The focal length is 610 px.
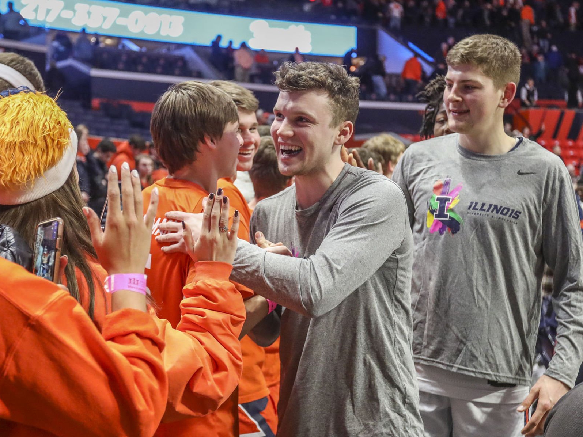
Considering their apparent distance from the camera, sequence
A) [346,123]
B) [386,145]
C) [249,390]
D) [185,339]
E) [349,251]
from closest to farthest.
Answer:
1. [185,339]
2. [349,251]
3. [346,123]
4. [249,390]
5. [386,145]

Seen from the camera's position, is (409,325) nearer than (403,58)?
Yes

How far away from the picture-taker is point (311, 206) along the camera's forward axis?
208 centimetres

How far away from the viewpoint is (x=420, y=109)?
63.1 ft

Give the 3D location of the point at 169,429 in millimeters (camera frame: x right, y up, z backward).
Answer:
(-362, -626, -1814)

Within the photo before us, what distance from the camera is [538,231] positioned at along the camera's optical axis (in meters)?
2.48

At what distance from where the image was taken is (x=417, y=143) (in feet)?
9.43

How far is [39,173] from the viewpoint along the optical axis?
1413 millimetres

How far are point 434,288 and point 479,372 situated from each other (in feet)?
1.22

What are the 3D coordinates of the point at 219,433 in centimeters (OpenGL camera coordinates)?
(-22, -67, -190)

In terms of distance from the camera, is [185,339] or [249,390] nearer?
[185,339]

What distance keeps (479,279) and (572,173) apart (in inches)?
584

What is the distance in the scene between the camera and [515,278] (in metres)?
2.47

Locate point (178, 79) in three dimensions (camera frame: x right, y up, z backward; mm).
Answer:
(-3429, 4236, -18622)

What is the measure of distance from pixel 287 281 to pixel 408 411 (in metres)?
0.60

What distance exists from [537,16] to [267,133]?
23415 millimetres

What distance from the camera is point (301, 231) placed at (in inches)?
82.9

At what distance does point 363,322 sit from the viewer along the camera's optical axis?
6.32 ft

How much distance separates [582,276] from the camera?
2386 mm

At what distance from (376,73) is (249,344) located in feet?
63.5

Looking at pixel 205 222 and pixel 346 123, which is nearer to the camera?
pixel 205 222

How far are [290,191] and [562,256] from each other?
112 centimetres

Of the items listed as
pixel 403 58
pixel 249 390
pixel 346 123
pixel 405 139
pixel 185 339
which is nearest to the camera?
pixel 185 339
